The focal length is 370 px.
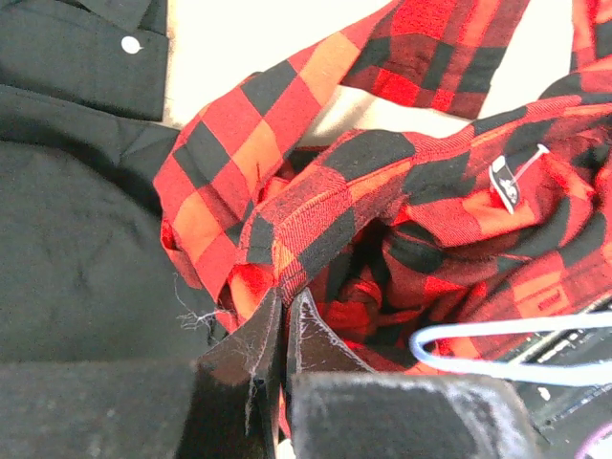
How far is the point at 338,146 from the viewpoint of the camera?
165mm

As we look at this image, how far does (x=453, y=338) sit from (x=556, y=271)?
0.075 meters

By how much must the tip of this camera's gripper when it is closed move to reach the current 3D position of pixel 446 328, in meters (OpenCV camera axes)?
(0.092, 0.034, 0.082)

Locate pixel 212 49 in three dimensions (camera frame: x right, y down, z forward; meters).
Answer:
(-0.084, -0.157, 0.315)

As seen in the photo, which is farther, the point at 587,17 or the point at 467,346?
the point at 587,17

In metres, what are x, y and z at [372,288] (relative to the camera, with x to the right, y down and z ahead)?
(0.047, 0.042, 0.283)

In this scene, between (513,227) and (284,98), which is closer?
(513,227)

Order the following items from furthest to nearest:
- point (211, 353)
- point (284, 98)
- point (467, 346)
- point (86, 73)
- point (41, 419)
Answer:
point (86, 73), point (284, 98), point (467, 346), point (211, 353), point (41, 419)

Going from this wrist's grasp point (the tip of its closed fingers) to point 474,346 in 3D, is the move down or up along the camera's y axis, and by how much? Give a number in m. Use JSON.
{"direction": "down", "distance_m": 0.044}

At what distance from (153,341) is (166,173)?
5.52 inches

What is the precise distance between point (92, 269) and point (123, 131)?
114mm

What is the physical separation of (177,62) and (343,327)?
0.864 feet

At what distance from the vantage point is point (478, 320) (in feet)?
0.736

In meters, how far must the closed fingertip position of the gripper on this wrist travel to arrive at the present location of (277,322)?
0.045

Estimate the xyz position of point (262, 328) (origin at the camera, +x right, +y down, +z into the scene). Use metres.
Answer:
(-0.013, 0.025, 0.098)

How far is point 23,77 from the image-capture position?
281mm

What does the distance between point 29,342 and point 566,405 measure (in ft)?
1.595

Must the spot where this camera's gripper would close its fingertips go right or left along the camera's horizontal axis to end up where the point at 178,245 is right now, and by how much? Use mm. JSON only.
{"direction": "left", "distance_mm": 96}

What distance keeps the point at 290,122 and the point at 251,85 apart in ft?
0.136

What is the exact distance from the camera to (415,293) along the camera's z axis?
0.841 feet

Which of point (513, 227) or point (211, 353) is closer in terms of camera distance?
point (211, 353)

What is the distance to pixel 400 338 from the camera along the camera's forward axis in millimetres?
273

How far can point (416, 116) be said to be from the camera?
1.030 ft

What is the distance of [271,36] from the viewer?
309mm

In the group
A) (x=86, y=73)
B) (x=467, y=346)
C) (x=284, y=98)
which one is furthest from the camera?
(x=86, y=73)

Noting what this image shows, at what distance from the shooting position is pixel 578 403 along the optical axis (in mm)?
365

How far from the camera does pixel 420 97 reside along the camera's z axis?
0.300 metres
